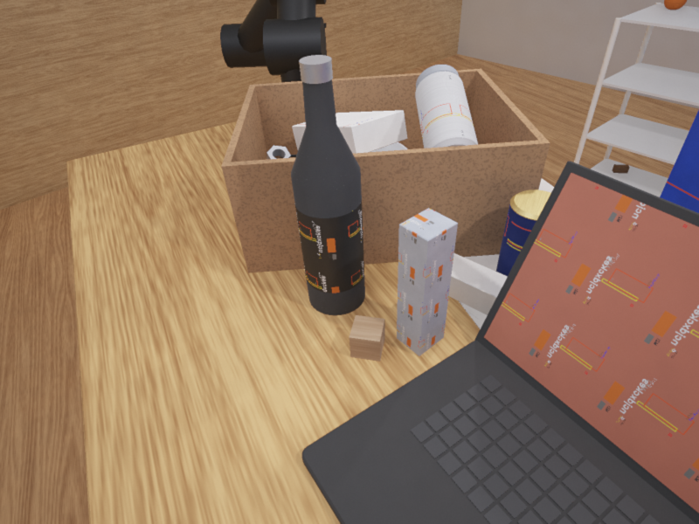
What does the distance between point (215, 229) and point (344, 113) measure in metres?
0.286

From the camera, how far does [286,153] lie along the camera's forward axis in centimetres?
71.5

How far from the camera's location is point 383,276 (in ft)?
2.085

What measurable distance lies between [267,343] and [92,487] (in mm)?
221

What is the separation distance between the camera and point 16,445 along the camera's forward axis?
140.6 cm

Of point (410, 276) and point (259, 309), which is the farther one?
point (259, 309)

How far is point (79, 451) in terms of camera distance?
1.382 m

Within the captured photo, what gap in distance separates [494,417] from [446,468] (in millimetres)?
74

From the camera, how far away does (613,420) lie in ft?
1.348

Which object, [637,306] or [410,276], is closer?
[637,306]

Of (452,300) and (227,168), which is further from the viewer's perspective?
(452,300)

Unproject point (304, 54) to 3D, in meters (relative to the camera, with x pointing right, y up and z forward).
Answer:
(-0.086, 0.396, 0.865)

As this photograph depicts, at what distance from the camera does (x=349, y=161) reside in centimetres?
46.9

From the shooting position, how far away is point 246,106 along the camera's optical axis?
0.700 m

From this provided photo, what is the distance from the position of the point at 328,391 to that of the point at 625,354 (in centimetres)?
28.9

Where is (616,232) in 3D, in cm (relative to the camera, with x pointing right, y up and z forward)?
(23.8, 2.6, 40.4)

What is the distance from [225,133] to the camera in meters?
1.050
